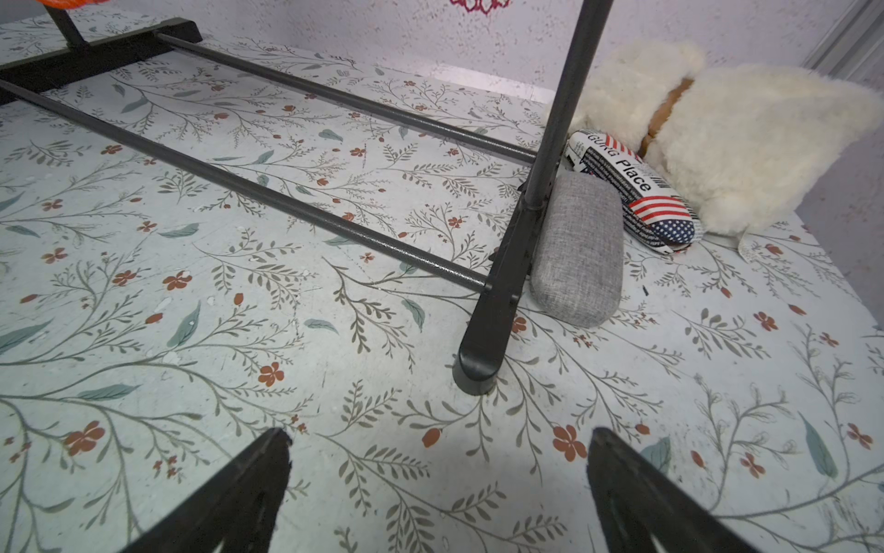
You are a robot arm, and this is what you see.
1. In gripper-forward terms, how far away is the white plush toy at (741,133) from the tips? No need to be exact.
Something like 22 cm.
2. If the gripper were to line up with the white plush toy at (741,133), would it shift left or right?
Right, as far as I can tell.
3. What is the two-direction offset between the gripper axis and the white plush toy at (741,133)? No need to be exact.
The gripper should go 25 cm to the right and 7 cm up.
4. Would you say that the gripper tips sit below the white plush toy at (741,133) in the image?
Yes.
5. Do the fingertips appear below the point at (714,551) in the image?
No.
